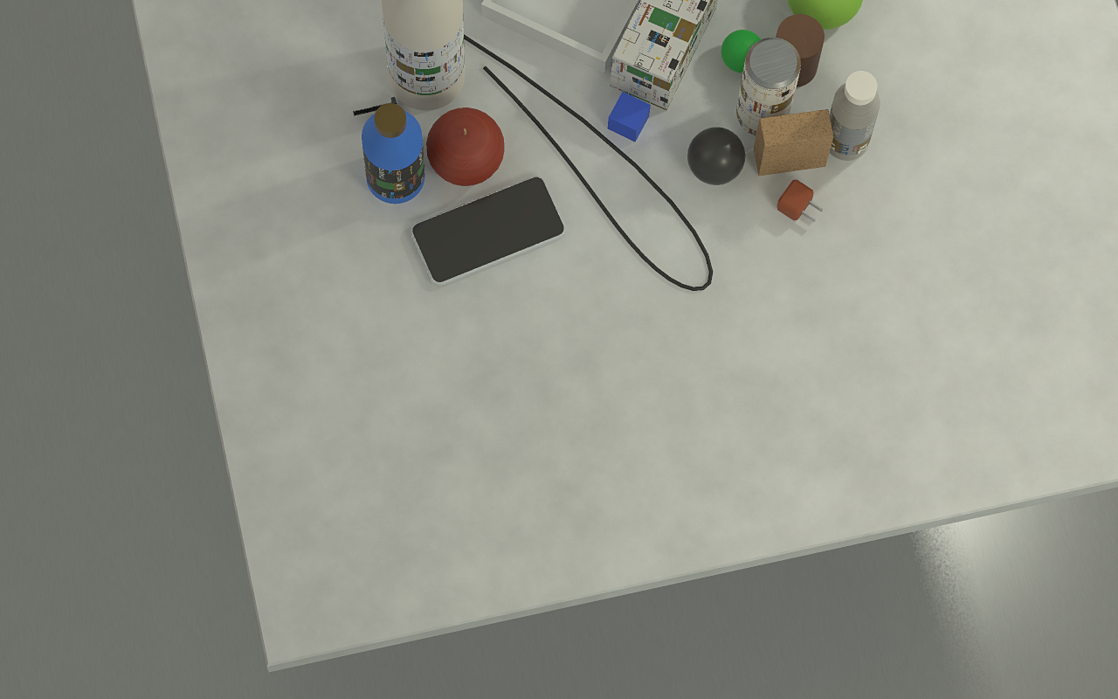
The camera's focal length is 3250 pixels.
Estimate depth: the spot at pixel column 134, row 467.
4.02 m
Estimate depth: the ball at column 737, row 49.
3.20 m
Estimate depth: the spot at pixel column 411, row 54.
3.09 m
